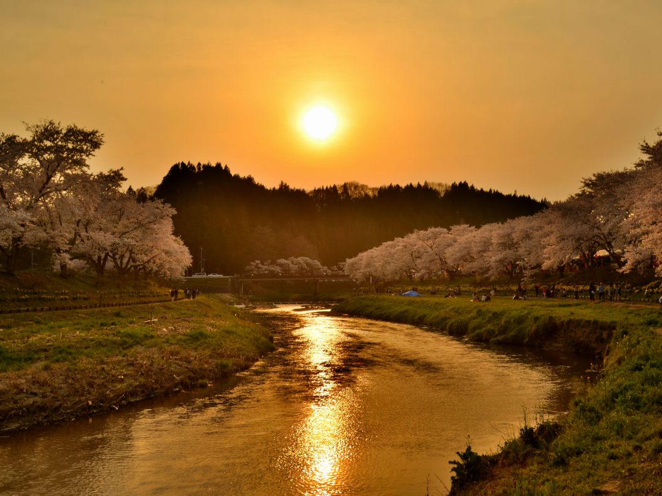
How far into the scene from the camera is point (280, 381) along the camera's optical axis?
98.5 feet

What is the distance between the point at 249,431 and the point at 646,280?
192 feet

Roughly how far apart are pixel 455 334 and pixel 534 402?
102 feet

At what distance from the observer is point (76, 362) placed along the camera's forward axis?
2630 cm

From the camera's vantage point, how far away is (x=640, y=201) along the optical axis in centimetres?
5659

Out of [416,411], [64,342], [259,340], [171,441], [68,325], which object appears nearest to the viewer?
[171,441]

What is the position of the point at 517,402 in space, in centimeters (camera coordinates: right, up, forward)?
(898, -743, 2392)

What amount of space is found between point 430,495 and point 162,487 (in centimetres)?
790

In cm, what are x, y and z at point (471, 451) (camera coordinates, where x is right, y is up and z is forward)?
(374, -545, 1332)

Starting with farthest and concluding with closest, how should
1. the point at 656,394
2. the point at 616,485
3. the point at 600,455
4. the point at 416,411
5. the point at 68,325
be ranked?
the point at 68,325
the point at 416,411
the point at 656,394
the point at 600,455
the point at 616,485

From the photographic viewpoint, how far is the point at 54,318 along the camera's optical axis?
119 ft

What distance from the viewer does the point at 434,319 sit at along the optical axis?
63515 millimetres

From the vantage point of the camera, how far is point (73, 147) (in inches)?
2167

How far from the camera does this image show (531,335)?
144 feet

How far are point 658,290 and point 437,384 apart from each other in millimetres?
36352

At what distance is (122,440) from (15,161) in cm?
4212

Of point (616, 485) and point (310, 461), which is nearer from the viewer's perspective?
point (616, 485)

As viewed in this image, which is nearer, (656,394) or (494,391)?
(656,394)

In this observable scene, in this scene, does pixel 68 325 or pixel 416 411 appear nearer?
pixel 416 411

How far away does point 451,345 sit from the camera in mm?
45287

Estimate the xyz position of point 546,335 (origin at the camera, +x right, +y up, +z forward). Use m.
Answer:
(18.53, -7.50, 42.77)

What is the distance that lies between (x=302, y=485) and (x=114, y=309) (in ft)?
114

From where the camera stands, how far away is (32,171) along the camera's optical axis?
174ft
